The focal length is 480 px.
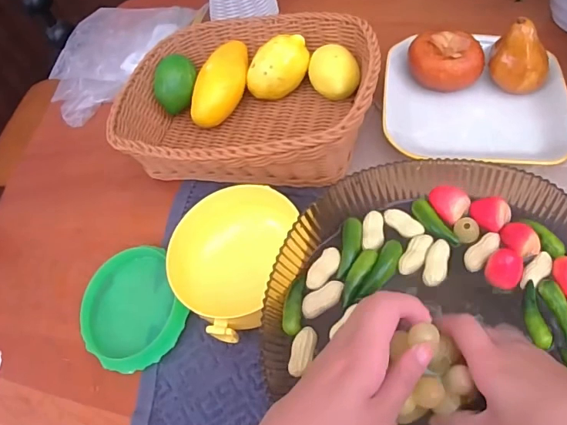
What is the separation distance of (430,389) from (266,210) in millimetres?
225

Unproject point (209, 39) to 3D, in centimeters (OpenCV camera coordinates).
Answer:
(-9.9, -22.5, 58.2)

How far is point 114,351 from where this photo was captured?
17.34 inches

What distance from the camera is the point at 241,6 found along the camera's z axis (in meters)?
0.637

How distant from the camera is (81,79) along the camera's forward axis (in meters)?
0.651

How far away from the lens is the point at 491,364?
269mm

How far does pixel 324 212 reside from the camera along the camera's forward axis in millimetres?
383

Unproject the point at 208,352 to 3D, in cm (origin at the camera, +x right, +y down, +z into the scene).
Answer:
(-7.1, 12.8, 42.4)

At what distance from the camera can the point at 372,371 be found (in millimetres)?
257

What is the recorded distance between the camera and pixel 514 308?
0.323 meters

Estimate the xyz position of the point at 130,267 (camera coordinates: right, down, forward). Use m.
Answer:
(-0.166, 0.055, 0.489)

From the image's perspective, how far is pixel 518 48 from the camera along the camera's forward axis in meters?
0.435

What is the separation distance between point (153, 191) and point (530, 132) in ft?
1.395

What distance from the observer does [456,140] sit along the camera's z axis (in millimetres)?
467

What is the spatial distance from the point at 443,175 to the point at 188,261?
235 mm
